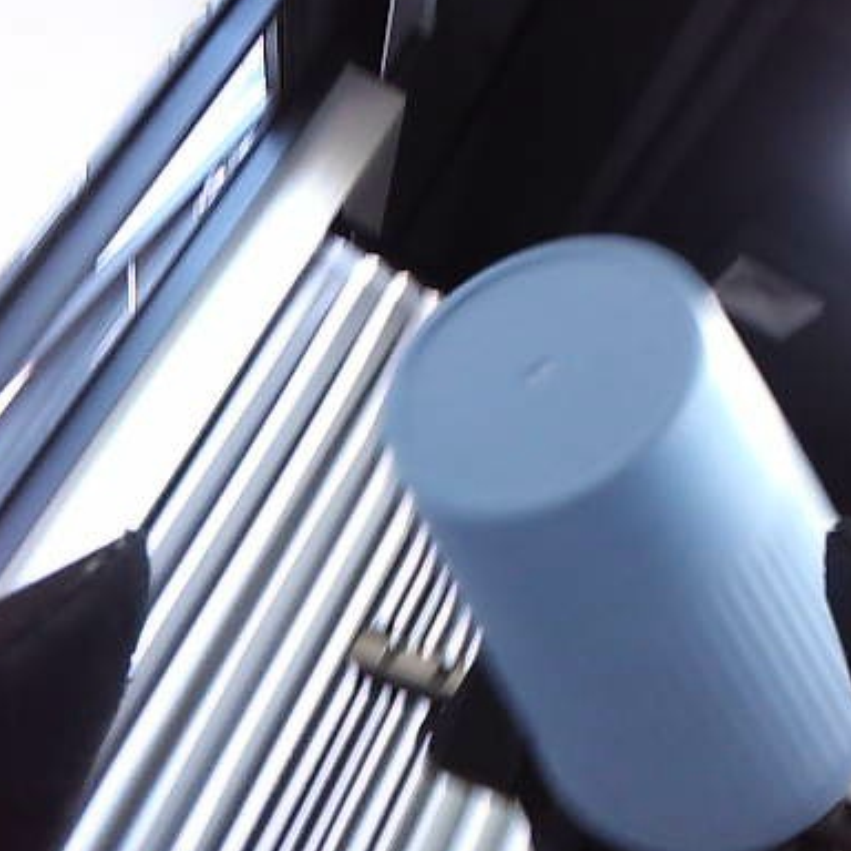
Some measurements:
Q: How far is the pale blue cup from me, looking through this camera?
a. 2.1 inches
b. 3.6 inches
c. 6.1 inches
d. 1.2 inches
A: c
Q: What would the pale blue cup measure tip to tip?
a. 4.6 inches
b. 8.8 inches
c. 17.0 inches
d. 32.6 inches
A: a
Q: Tell me if the pale blue cup is wider than 1 inch.
a. No
b. Yes
A: b
